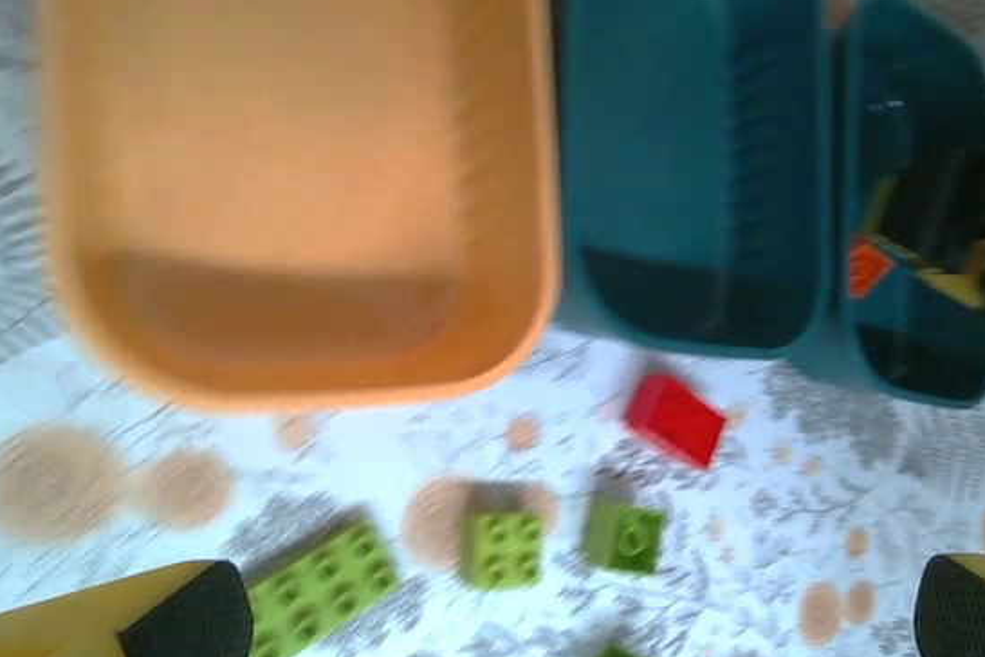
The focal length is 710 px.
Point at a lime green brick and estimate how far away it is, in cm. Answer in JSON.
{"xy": [305, 601], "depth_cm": 26.8}
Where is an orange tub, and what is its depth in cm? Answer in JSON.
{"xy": [298, 92], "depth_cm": 28.8}
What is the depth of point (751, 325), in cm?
39.0
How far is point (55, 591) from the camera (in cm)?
23.5
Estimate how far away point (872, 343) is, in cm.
47.8
